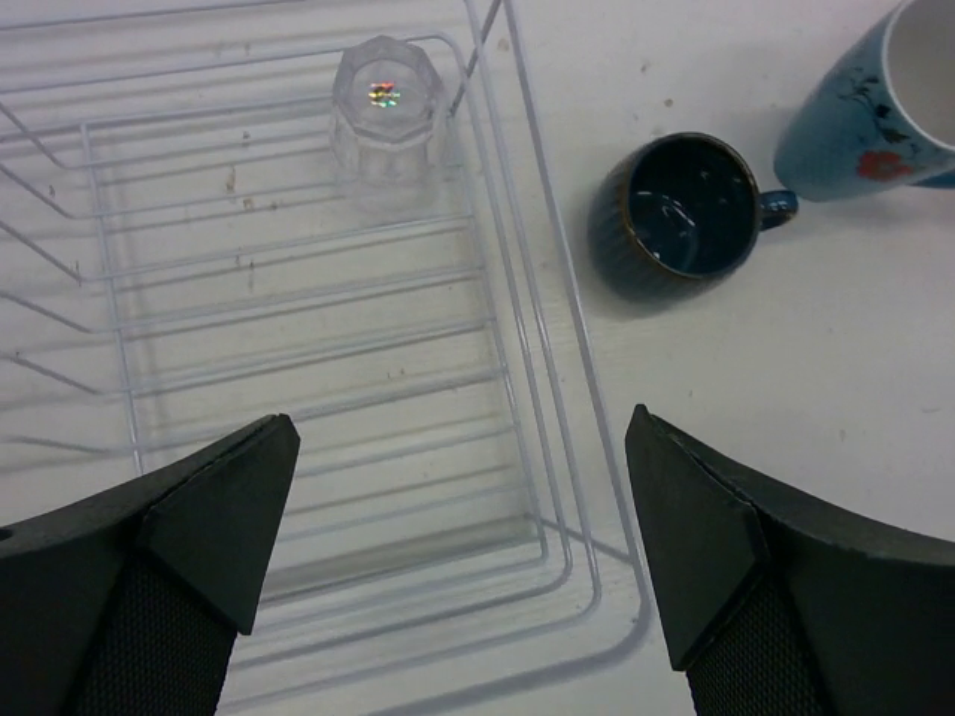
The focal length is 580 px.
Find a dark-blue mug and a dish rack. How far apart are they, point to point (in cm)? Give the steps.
Dark-blue mug: at (681, 212), depth ≈ 33.7 cm
Dish rack: at (197, 284), depth ≈ 32.0 cm
Gap in the image plane ≈ 27.6 cm
Depth gap = 33.7 - 32.0 = 1.7 cm
Straight-line distance = √(gap in the image plane² + depth gap²) = √(27.6² + 1.7²) = 27.7 cm
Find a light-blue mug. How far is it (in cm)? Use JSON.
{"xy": [873, 130], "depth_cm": 27.8}
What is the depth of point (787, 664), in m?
0.070
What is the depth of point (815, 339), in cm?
35.9
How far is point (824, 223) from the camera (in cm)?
36.8
